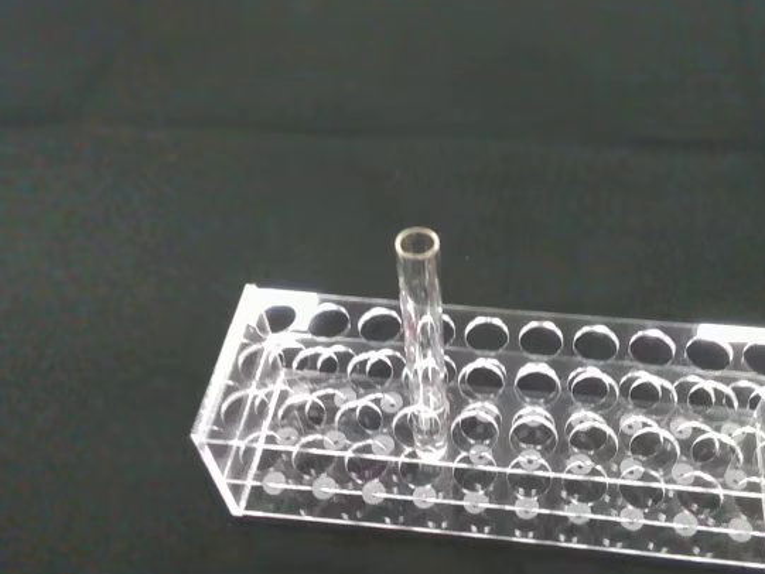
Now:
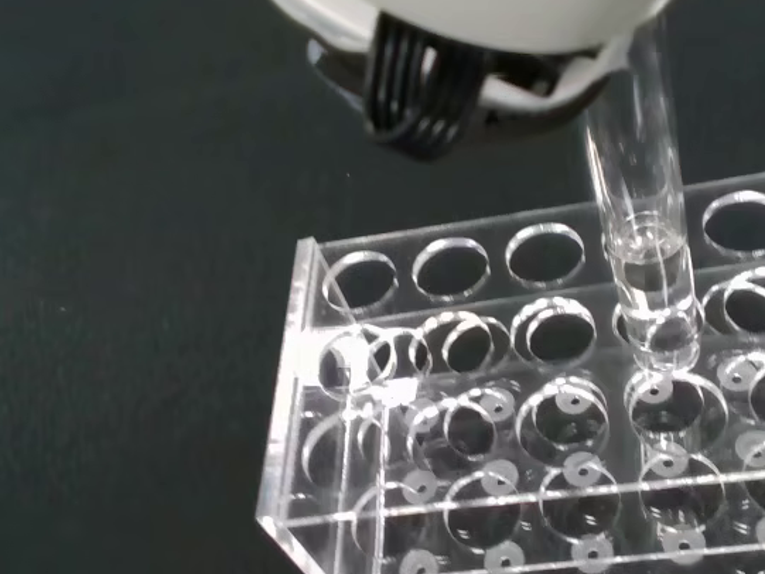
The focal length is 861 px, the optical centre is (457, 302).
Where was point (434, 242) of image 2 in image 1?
[323, 304]
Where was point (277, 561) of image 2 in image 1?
[193, 462]
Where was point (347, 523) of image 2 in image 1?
[237, 447]
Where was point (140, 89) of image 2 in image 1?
[160, 112]
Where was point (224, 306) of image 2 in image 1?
[191, 293]
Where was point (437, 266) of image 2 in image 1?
[322, 318]
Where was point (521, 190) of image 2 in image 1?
hidden
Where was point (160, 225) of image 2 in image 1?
[158, 224]
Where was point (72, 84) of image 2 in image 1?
[110, 93]
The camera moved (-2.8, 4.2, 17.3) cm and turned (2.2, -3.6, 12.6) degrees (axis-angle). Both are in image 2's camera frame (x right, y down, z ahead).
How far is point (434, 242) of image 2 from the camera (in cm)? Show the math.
Match in image 1: (323, 304)
Lens distortion: small
Without the rotation = (323, 304) rotated by (-2.2, 3.6, -12.6) degrees = (385, 360)
Parallax in y = 360 - 242 = 118 px
Pixels from centre = 360 - 302 = 58 px
Depth = (focal length * move down - pixels from centre * move ahead) / parallax = (861 * 4.2 - 58 * 17.3) / 118 = (3616.2 - 1003.4) / 118 = 2612.8 / 118 = 22.1 cm
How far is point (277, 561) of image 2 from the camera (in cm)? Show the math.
Match in image 1: (193, 462)
Lens distortion: small
Without the rotation = (193, 462) rotated by (-2.2, 3.6, -12.6) degrees = (293, 541)
Parallax in y = 541 - 561 = -20 px
Pixels from centre = 541 - 302 = 239 px
Depth = (focal length * move down - pixels from centre * move ahead) / parallax = (861 * 4.2 - 239 * 17.3) / (-20) = (3616.2 - 4134.7) / (-20) = -518.5 / (-20) = 25.9 cm
